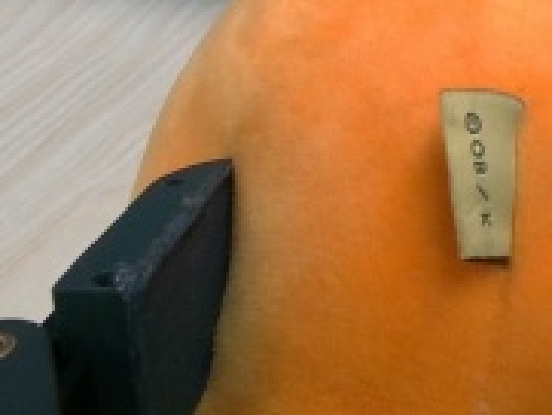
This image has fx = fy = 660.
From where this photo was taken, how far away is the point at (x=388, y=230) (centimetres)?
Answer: Estimated at 7.4 cm.
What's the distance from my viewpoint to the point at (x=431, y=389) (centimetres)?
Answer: I'd say 7.1 cm.
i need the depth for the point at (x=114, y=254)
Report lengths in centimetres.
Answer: Looks like 7.3 cm.
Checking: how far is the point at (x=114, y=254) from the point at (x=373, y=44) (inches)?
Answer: My estimate is 1.5 in.
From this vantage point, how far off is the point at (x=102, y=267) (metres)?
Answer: 0.071 m from the camera.
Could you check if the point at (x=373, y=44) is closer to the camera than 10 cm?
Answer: Yes.
